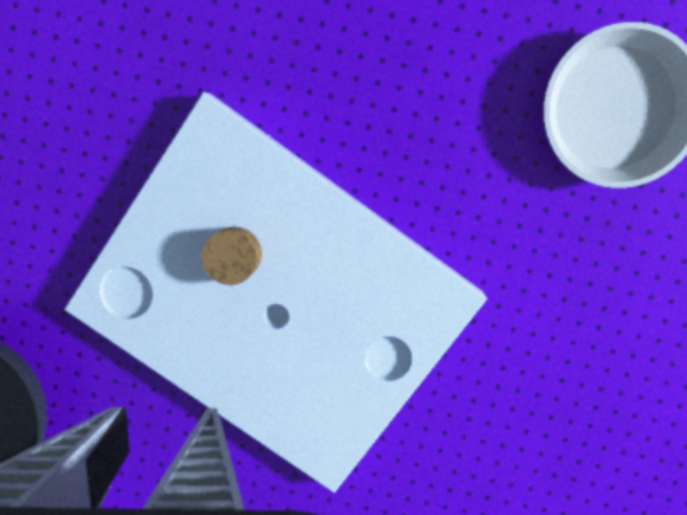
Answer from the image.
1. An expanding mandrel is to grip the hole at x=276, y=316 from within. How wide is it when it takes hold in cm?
1.1 cm.
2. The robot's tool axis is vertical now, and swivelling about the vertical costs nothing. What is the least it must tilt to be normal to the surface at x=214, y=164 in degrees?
0°.
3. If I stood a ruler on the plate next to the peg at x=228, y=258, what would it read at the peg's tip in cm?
1.3 cm.
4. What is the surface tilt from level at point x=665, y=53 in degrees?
66°.
